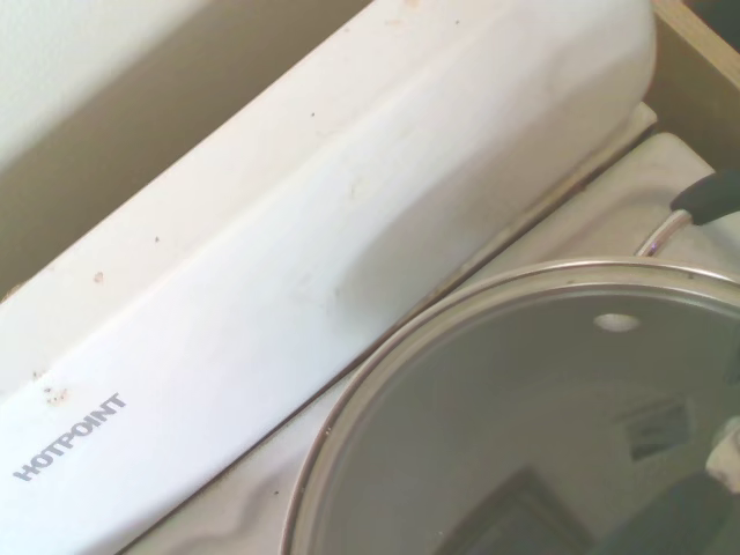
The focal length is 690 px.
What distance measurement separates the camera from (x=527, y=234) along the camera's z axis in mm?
296

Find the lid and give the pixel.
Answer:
(520, 428)

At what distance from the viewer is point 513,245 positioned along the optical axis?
0.972 feet
